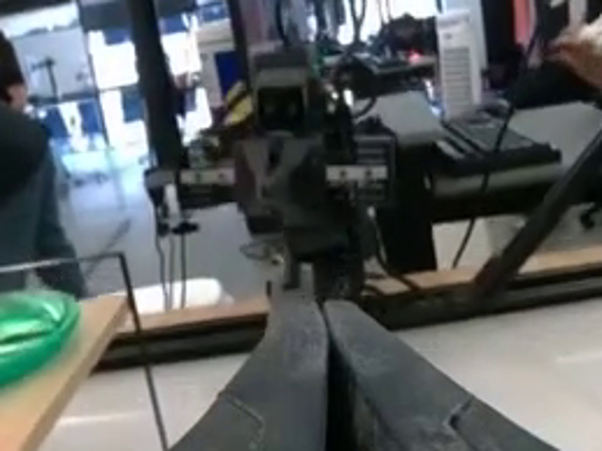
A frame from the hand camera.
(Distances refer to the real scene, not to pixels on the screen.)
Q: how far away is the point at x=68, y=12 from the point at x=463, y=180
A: 427.7 cm
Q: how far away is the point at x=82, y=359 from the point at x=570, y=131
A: 103.3 cm
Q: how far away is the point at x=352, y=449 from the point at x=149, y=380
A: 70.0 cm
